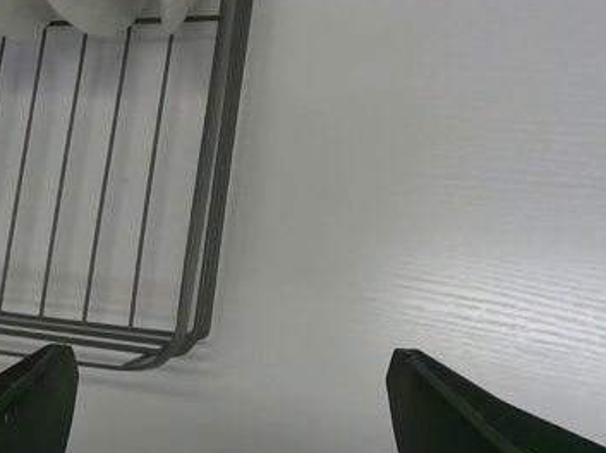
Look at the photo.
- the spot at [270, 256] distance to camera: 0.390 m
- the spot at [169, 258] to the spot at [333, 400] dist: 0.128 m
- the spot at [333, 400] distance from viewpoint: 0.367 m
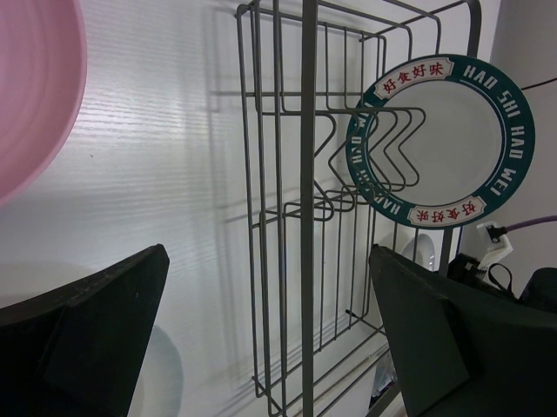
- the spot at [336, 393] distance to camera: 0.516 m
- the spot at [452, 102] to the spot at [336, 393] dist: 0.436 m
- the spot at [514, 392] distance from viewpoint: 0.061 m
